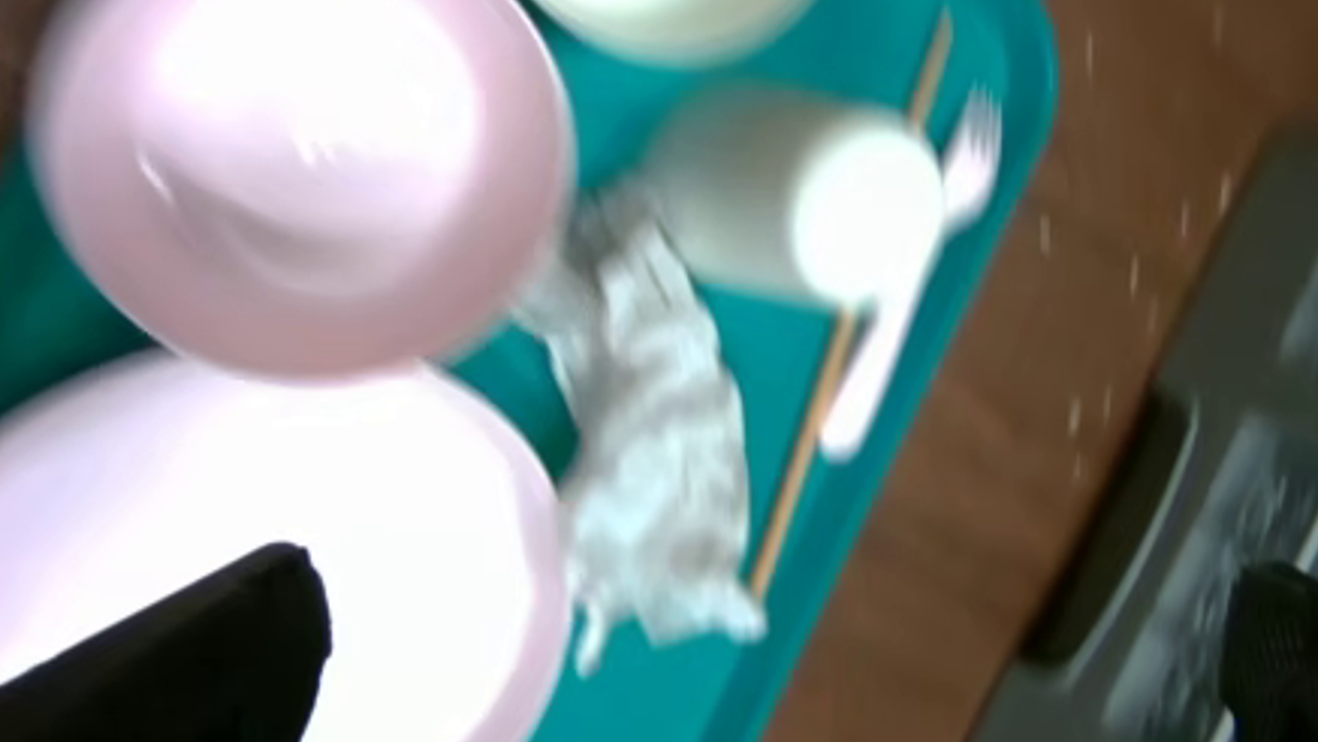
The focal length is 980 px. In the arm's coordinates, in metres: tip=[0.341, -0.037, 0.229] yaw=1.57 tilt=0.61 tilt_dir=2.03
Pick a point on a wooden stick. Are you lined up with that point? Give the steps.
Wooden stick: pixel (945, 31)
Spot straight below the gripper: (364, 231)
Offset right in the picture ≈ 0.220 m
Offset up in the picture ≈ 0.061 m
Picture right, in the arm's axes = (cos(yaw), sin(yaw)) = (cos(1.57), sin(1.57)) = (0.001, 1.000)
Picture up, in the arm's axes = (-sin(yaw), cos(yaw)) = (-1.000, 0.001)
Move = offset right * picture right + offset up * picture up = 0.220 * (0.001, 1.000) + 0.061 * (-1.000, 0.001) = (-0.061, 0.220) m
Goal = tip + move = (0.341, -0.037) + (-0.061, 0.220) = (0.280, 0.183) m
Length of the move = sqrt((-0.061)^2 + 0.220^2) = 0.228 m
Lined up (within 0.02 m)? 0.228 >= 0.02, so no
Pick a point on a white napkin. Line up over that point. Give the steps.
White napkin: pixel (616, 312)
Spot straight below the gripper: (364, 231)
Offset right in the picture ≈ 0.068 m
Offset up in the picture ≈ -0.027 m
Picture right, in the arm's axes = (cos(yaw), sin(yaw)) = (cos(1.57), sin(1.57)) = (0.001, 1.000)
Picture up, in the arm's axes = (-sin(yaw), cos(yaw)) = (-1.000, 0.001)
Move = offset right * picture right + offset up * picture up = 0.068 * (0.001, 1.000) + (-0.027) * (-1.000, 0.001) = (0.027, 0.068) m
Goal = tip + move = (0.341, -0.037) + (0.027, 0.068) = (0.368, 0.031) m
Length of the move = sqrt(0.027^2 + 0.068^2) = 0.073 m
Lined up already (within 0.02 m)? 0.073 >= 0.02, so no
